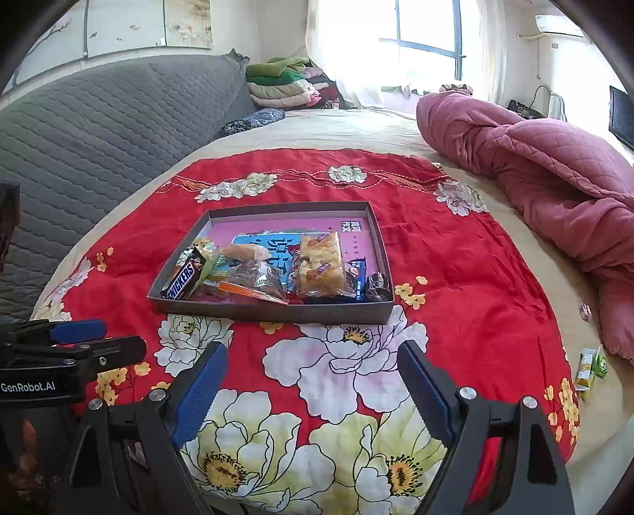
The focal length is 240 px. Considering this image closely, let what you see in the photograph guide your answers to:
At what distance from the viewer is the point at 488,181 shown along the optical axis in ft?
1.868

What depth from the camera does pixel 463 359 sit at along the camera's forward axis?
0.202m

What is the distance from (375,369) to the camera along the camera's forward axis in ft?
0.712

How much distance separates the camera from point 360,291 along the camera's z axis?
0.262m

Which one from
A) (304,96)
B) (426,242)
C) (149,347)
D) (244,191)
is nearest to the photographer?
(149,347)

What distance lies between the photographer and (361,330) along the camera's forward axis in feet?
0.839

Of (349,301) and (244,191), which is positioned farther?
(244,191)

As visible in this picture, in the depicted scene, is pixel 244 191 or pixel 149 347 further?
pixel 244 191

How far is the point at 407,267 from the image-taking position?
0.317 meters

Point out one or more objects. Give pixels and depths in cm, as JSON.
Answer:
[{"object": "grey tray", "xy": [274, 311], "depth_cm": 25.4}]

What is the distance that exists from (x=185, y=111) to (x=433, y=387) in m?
1.329

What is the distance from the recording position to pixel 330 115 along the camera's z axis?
124.8 centimetres

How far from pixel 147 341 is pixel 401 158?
0.662 meters

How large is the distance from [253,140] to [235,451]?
1.069m

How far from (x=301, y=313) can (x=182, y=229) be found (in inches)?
12.76

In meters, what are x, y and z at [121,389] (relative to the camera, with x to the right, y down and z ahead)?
(-0.217, 0.126, 0.188)

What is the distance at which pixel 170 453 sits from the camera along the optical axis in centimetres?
4.6

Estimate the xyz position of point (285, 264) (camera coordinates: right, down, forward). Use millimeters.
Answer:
(-40, -18, 337)
